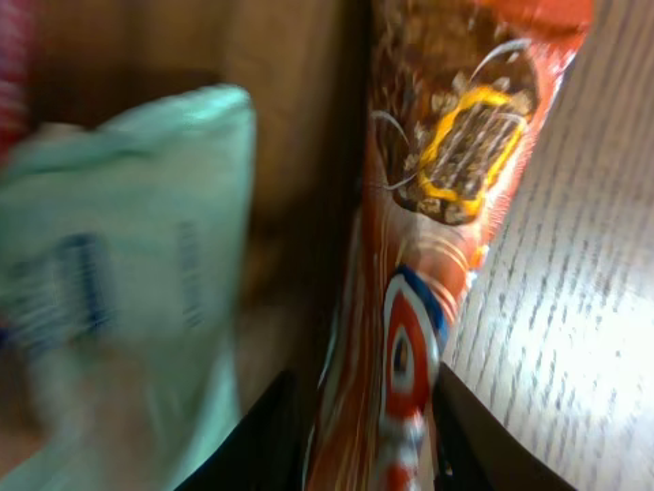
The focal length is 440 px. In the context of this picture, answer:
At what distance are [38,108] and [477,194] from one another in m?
0.105

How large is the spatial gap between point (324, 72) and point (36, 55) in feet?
0.225

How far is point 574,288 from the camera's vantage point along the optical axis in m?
0.120

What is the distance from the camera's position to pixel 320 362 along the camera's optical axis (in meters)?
0.121

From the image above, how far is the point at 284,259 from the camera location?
0.118 m

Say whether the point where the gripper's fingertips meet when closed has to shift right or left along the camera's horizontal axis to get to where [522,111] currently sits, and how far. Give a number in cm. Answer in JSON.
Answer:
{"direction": "right", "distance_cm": 3.5}

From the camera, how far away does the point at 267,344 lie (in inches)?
4.84

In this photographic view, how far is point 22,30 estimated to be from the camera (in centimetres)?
10.4

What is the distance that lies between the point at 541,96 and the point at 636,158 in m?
0.045

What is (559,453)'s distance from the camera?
131 millimetres

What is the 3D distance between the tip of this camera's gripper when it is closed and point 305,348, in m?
0.031

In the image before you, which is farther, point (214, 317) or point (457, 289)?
point (214, 317)

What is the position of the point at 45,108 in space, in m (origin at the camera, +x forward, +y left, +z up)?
(0.111, 0.068, 0.033)

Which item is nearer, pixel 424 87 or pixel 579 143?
pixel 424 87

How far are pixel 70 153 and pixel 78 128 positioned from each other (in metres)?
0.019

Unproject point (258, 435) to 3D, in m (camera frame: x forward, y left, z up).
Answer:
(0.069, 0.011, -0.029)

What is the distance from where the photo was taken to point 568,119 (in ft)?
0.361

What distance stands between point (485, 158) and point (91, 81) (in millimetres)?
94

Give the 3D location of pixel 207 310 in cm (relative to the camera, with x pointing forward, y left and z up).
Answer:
(11.7, 3.1, -1.7)

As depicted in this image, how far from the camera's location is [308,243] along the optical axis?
117 mm

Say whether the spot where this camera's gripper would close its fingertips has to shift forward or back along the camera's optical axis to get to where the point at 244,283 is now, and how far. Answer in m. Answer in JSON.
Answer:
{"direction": "forward", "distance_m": 0.024}

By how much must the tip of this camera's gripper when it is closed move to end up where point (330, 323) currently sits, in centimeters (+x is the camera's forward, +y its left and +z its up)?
(2.4, 0.4, 1.3)

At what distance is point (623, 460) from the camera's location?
13.1 centimetres

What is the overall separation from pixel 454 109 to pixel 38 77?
0.098 meters
